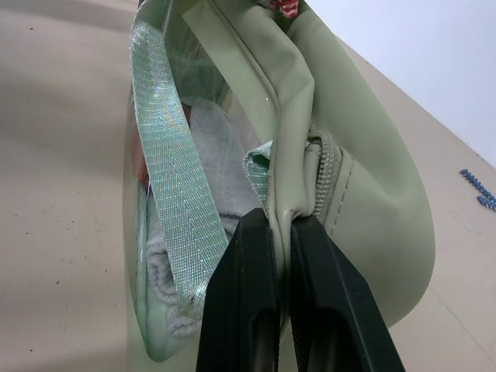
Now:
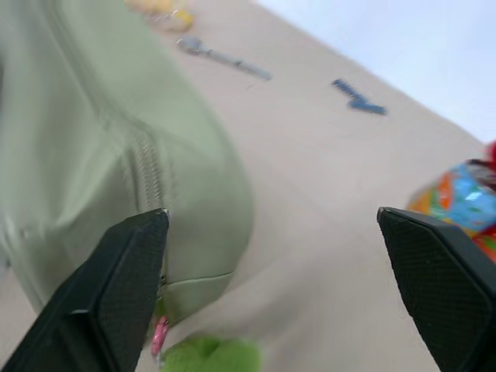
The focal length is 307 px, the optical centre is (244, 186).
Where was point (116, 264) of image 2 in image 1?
on the gripper
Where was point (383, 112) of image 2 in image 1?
out of view
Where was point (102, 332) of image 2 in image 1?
on the gripper
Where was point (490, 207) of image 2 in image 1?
out of view
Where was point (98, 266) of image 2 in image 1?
on the gripper
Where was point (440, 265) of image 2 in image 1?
on the gripper
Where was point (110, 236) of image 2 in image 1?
on the gripper
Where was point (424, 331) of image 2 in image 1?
on the gripper
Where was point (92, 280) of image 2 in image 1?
on the gripper
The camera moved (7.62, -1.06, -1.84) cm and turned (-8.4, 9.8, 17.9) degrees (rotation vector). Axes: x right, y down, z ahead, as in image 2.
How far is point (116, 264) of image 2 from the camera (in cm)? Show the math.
Match in image 1: it moves with the camera, so can't triangulate
Depth by eye ~ 6.5 cm
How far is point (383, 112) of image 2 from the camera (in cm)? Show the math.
Match in image 1: out of view, so can't triangulate
Depth by eye ~ 49.0 cm
